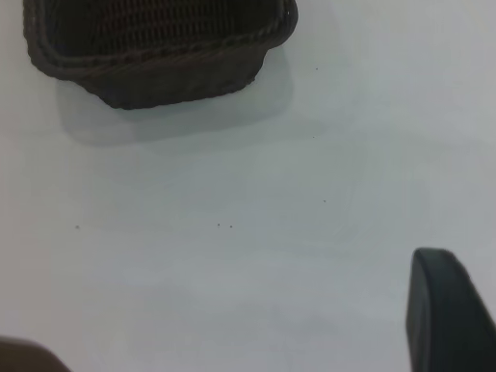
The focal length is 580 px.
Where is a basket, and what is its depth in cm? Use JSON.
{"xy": [154, 8], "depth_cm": 55.2}
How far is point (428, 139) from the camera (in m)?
0.52
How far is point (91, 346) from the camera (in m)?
0.41
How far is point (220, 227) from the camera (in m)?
0.46
